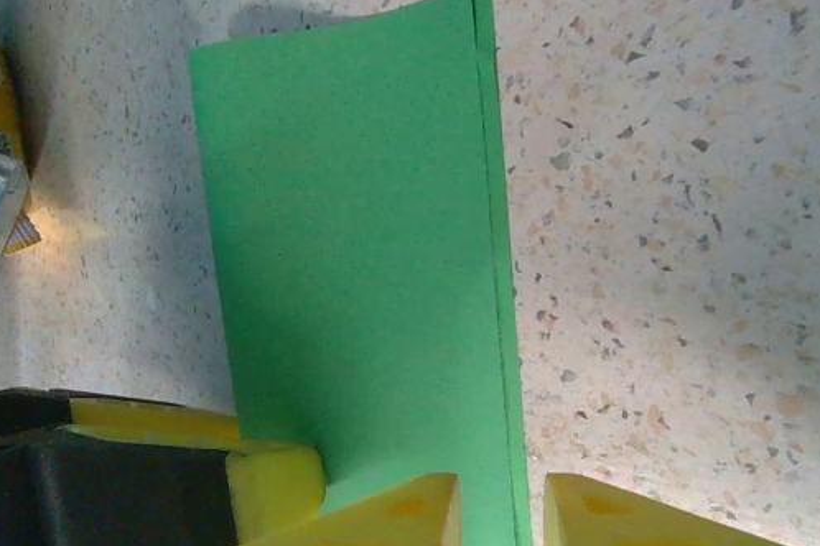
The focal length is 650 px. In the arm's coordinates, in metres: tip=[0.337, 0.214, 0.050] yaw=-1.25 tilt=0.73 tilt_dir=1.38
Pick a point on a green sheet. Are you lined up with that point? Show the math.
Green sheet: pixel (351, 145)
Spot straight below the gripper: (629, 424)
Error right in the picture: about -0.073 m
Error up in the picture: about 0.057 m
Picture right, in the arm's axes = (cos(yaw), sin(yaw)) = (cos(-1.25), sin(-1.25)) = (0.315, -0.949)
Picture up, in the arm's axes = (-sin(yaw), cos(yaw)) = (0.949, 0.315)
Move = error right * picture right + error up * picture up = -0.073 * (0.315, -0.949) + 0.057 * (0.949, 0.315) = (0.031, 0.087) m
New position = tip + move = (0.337, 0.214) + (0.031, 0.087) = (0.368, 0.301) m
Length of the move = sqrt(0.031^2 + 0.087^2) = 0.092 m
Lined up (within 0.02 m)? 0.092 >= 0.02, so no
